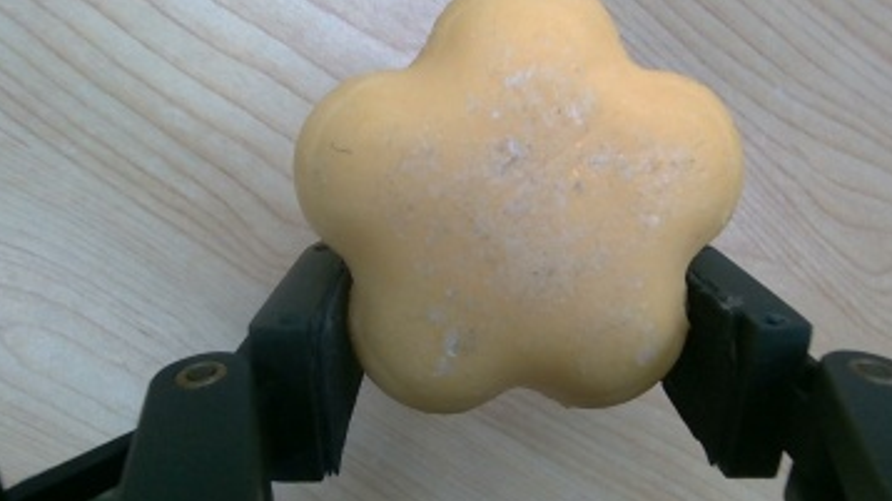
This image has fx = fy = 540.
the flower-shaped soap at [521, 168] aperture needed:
5.6 cm
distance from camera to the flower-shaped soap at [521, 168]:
6.4 cm
